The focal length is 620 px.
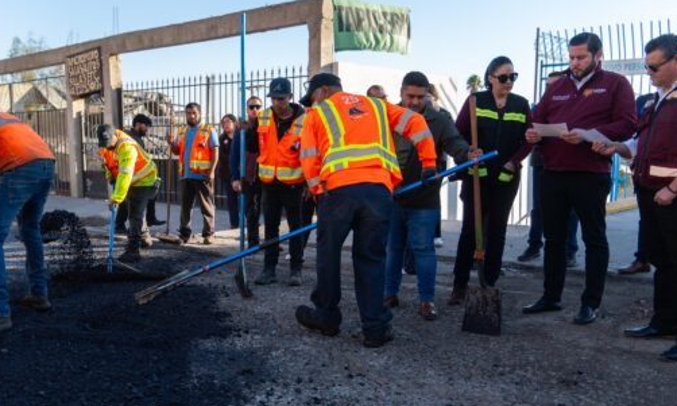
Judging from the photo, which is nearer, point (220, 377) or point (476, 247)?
point (220, 377)

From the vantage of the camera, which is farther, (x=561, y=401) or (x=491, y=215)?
(x=491, y=215)

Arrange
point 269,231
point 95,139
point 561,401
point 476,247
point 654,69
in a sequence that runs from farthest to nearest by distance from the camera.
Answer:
point 95,139 > point 269,231 > point 476,247 > point 654,69 > point 561,401

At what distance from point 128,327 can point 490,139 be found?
298cm

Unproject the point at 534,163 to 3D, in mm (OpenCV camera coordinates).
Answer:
(2015, -402, 6396)

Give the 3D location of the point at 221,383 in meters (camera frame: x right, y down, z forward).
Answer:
(-0.62, 0.96, 3.27)

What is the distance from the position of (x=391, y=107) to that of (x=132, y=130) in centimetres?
556

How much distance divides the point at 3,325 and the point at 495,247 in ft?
11.6

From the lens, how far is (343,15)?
31.7ft

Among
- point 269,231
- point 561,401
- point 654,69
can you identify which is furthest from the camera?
point 269,231

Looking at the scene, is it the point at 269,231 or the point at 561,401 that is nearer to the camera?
the point at 561,401

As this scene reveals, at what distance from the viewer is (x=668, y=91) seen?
3.87 meters

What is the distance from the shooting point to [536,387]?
129 inches

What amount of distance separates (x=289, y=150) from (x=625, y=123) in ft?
8.66

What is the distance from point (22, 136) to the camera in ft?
14.5

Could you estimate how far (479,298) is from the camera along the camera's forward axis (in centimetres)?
418

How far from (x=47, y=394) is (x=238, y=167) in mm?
4283

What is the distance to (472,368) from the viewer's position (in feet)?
11.6

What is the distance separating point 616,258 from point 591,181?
241cm

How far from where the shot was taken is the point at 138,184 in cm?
668

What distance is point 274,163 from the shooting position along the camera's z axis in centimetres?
547

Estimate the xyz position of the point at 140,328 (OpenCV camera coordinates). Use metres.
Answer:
(-1.35, 0.85, 4.15)

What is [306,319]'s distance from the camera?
4.15m
